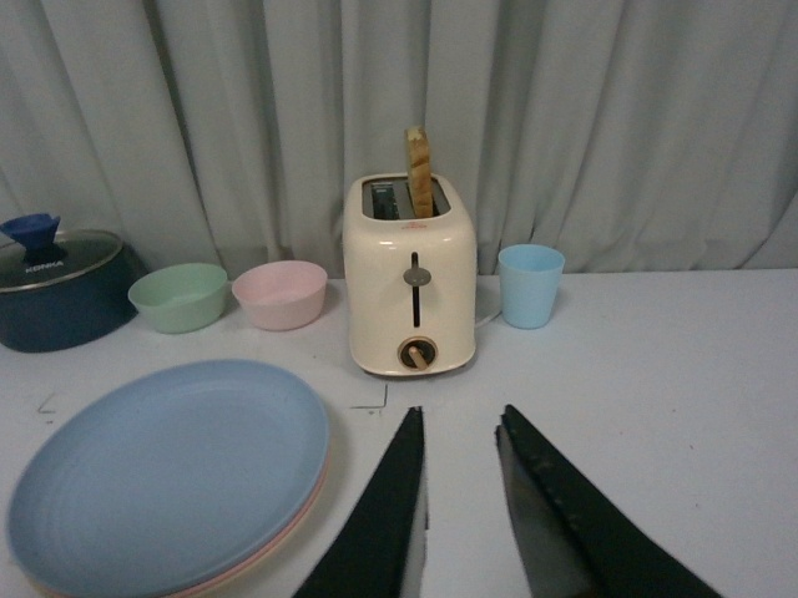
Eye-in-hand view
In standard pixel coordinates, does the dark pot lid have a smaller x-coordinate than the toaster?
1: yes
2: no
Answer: 1
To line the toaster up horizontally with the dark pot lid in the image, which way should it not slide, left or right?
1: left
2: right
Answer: 2
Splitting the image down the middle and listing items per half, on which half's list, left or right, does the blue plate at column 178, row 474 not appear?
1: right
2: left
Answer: 1
